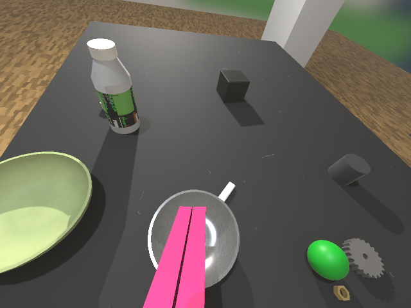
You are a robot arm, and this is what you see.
Of the bowl seen at (216, 231) and the plug seen at (227, 191), the lower depth value goes to the bowl.
Between the point at (404, 243) and the nut seen at (344, 291), the one closer to the camera is the nut seen at (344, 291).
Of the cylinder seen at (348, 169) and the point at (152, 252), the one nearer the lens is the point at (152, 252).
Along the camera's viewing axis, the gear seen at (363, 257) is 0.21 m out.
